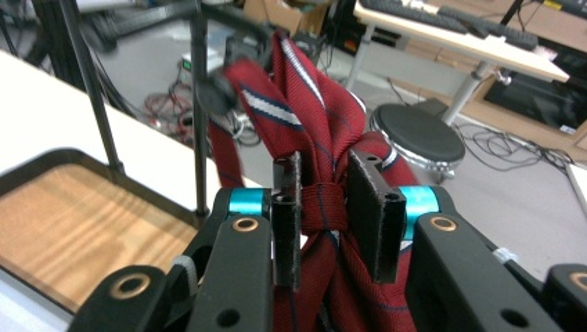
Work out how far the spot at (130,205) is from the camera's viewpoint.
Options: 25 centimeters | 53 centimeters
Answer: 25 centimeters
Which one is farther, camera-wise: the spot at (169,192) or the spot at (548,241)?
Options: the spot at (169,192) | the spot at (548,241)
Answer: the spot at (548,241)
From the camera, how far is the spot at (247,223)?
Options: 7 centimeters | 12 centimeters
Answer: 7 centimeters
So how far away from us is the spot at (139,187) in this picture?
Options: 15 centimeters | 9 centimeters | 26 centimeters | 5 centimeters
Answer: 26 centimeters
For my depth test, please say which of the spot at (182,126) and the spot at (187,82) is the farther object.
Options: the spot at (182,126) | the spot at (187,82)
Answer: the spot at (187,82)
